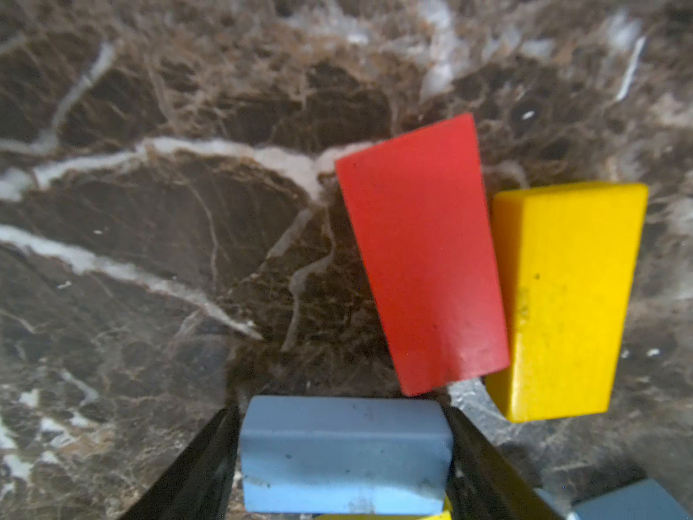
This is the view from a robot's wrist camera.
Moving the blue bar @ (x=345, y=455) horizontally to reach the yellow bar @ (x=565, y=302): right or left?
Right

which way should the gripper go, right or left, to line up with the red bar @ (x=421, y=252)?
Right

Should the gripper move down or up in the image if it needs to close in on the yellow bar @ (x=565, y=302)?
Up

For the gripper to avoid the red bar @ (x=421, y=252), is the correct image-space direction down or up?
Down

With respect to the picture, does the blue bar @ (x=345, y=455) head down or up to reach the red bar @ (x=421, y=252)?
Up

